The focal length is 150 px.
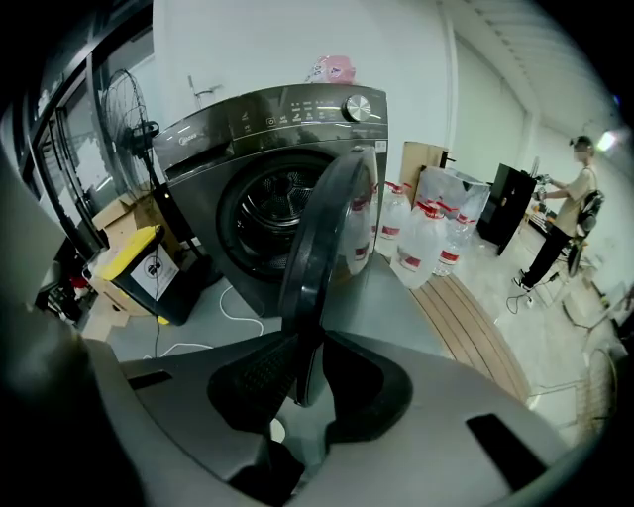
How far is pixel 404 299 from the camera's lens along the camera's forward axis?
29.69 inches

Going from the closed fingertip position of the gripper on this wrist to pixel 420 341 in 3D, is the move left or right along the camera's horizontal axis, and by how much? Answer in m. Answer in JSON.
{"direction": "right", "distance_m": 0.528}

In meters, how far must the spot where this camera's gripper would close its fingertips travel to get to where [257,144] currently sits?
0.354

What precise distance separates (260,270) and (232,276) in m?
0.106

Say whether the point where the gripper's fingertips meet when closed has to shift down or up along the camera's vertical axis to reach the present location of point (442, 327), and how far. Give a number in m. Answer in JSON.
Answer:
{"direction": "down", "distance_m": 0.345}

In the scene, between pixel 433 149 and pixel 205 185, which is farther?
pixel 433 149

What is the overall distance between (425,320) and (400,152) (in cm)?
128.7

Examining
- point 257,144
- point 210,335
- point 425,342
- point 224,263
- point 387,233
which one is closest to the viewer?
point 257,144

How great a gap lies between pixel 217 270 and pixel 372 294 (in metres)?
1.089

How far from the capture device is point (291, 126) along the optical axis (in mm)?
257

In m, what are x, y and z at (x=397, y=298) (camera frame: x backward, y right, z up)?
(-0.765, 0.476, -0.232)

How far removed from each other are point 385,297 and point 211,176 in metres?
0.914

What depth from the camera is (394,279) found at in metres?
0.864

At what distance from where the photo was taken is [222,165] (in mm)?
276

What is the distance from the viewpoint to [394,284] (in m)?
0.836

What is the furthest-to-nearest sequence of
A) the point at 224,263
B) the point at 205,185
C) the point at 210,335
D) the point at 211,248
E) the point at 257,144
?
the point at 210,335, the point at 224,263, the point at 211,248, the point at 205,185, the point at 257,144

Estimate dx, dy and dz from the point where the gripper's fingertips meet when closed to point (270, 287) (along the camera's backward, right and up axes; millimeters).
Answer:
(-479, -163, -69)

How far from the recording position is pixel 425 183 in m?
1.110

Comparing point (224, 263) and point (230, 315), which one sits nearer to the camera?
point (224, 263)

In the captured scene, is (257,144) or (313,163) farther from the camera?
(313,163)

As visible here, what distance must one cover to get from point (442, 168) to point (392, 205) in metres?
0.796

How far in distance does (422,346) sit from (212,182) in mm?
1006

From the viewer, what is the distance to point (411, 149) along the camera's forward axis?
0.990 metres

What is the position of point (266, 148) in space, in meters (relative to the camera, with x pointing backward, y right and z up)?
(-0.276, -0.100, 0.238)

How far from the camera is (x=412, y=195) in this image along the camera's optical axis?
128.1 centimetres

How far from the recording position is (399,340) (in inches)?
23.82

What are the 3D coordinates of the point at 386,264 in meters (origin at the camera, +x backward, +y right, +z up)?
(-0.961, 0.501, -0.051)
